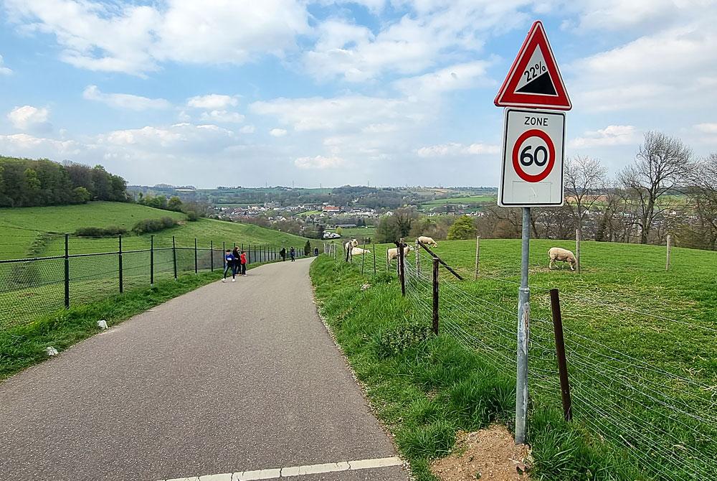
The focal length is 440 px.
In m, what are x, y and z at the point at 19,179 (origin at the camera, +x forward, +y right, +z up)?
(57.19, -43.60, 7.89)

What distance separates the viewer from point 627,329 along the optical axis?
6848 millimetres

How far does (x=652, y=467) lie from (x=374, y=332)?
4313 mm

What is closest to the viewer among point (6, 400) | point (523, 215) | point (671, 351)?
point (523, 215)

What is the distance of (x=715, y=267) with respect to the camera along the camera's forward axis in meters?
17.8

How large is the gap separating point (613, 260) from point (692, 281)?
9.02 metres

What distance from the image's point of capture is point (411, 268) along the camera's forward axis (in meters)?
10.7

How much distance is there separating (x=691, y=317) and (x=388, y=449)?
7.16 m

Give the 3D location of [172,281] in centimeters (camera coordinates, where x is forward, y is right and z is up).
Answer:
(1585, -664, -147)

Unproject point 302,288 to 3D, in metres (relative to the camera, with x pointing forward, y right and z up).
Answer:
(16.00, -2.03, -1.72)

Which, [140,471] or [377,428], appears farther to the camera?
[377,428]

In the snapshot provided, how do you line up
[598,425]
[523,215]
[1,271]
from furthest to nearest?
[1,271], [598,425], [523,215]

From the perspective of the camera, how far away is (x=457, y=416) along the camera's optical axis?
157 inches

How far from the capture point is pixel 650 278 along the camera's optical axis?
12.2 metres

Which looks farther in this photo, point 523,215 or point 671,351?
point 671,351

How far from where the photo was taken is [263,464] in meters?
3.49

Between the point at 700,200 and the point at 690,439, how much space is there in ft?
137

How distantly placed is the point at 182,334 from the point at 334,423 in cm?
486

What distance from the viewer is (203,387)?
5.27 meters

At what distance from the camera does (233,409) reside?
4.58 m

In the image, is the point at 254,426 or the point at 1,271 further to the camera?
the point at 1,271

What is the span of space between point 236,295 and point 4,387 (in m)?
8.64

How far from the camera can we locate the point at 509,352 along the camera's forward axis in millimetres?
5738
